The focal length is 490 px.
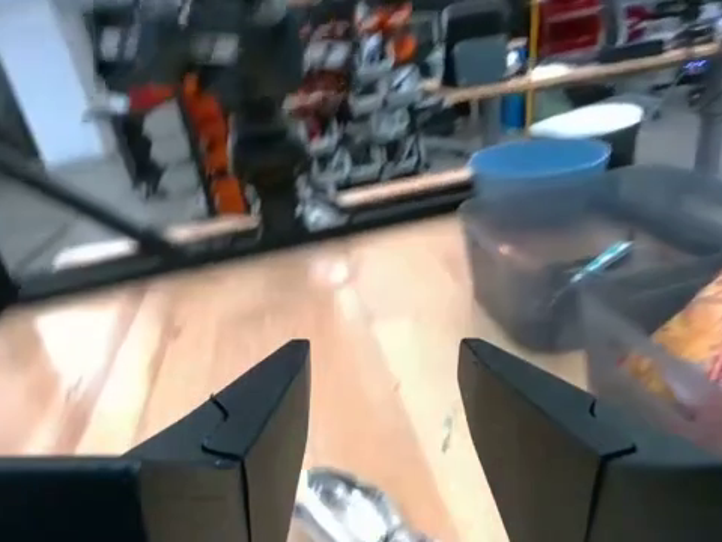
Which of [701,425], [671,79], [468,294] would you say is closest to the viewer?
[701,425]

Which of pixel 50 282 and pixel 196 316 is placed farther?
pixel 50 282

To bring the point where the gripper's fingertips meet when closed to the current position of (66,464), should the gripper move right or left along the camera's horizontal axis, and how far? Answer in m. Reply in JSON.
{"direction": "left", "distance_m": 0.026}

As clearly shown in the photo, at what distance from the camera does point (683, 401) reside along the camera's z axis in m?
0.21

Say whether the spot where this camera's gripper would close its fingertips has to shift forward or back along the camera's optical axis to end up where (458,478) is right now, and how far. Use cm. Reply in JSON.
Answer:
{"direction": "forward", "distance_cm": 16.5}

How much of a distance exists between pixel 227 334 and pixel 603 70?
2254 millimetres

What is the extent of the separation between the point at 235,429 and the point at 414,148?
2281 mm

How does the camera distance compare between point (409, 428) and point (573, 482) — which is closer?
point (573, 482)

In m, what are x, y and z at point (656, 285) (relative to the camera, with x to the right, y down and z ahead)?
(0.186, 0.009, 0.315)

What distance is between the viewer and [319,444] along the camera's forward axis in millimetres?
312

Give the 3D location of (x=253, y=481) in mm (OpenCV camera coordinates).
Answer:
(-14, 27, 61)

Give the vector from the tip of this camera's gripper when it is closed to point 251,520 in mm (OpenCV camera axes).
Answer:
(-19, 13, -49)

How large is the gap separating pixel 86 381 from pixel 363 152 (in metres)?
1.95

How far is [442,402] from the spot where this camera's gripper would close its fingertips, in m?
0.24

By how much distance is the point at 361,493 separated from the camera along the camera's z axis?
0.837ft

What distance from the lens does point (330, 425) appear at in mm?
326

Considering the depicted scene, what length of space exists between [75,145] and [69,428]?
17.380 ft

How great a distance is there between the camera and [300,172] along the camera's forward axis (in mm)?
594

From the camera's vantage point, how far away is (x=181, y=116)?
2.46 meters

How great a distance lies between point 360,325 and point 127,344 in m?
0.23

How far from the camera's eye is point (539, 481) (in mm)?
73

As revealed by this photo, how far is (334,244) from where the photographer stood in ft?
1.99

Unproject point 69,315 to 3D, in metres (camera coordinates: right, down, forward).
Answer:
(-0.337, 0.051, 0.540)

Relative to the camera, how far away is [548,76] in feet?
6.98

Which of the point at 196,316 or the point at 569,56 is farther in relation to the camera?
the point at 569,56

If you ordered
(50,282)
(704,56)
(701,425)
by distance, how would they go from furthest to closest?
(704,56) → (50,282) → (701,425)

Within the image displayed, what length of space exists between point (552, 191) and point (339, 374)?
26.6cm
